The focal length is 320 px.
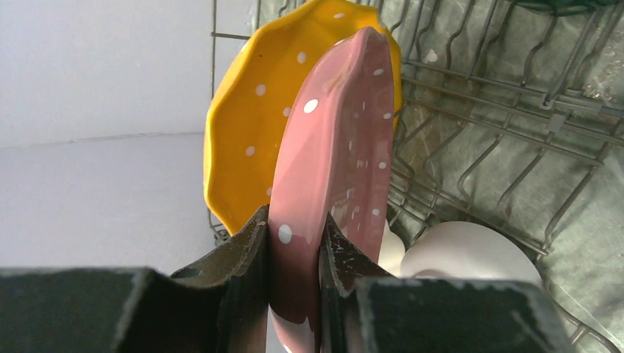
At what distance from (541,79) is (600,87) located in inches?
1.22

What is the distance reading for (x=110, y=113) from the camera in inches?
19.37

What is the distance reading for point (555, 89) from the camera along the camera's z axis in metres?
0.204

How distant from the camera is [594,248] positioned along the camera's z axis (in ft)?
0.672

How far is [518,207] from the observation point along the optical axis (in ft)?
0.770

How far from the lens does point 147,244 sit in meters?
0.458

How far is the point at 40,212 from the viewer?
0.423 m

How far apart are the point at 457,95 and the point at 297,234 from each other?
205mm

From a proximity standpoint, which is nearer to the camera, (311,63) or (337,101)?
(337,101)

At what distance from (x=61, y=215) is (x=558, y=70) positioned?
566mm

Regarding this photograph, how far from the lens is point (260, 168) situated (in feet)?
0.710

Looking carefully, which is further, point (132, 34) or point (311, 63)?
point (132, 34)

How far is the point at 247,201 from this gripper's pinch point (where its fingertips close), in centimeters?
7.3

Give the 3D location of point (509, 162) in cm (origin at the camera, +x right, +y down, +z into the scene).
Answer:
(14.7, -1.2, 23.4)

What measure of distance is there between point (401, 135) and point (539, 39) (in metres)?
0.125

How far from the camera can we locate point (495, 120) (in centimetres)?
23.6

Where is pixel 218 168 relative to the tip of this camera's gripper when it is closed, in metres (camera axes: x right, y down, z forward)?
(-0.049, -0.023, 0.040)

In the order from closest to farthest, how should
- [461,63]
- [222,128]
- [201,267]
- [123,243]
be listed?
[201,267], [222,128], [461,63], [123,243]

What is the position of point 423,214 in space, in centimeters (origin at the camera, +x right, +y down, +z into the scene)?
(10.5, 3.3, 29.6)

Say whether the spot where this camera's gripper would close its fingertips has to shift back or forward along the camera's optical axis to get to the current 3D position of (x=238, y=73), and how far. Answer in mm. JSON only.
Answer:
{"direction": "forward", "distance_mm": 26}

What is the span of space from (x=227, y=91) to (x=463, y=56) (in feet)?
0.611

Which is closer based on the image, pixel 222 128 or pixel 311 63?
pixel 222 128

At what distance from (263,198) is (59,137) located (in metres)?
0.444

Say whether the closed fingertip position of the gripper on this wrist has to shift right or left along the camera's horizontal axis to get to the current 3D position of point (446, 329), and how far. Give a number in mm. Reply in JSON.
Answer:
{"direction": "right", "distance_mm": 19}

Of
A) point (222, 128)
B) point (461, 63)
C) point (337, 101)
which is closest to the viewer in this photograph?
point (337, 101)

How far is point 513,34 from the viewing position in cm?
21.7

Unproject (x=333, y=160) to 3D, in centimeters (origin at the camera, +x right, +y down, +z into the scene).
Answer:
(0.8, -0.6, 10.6)
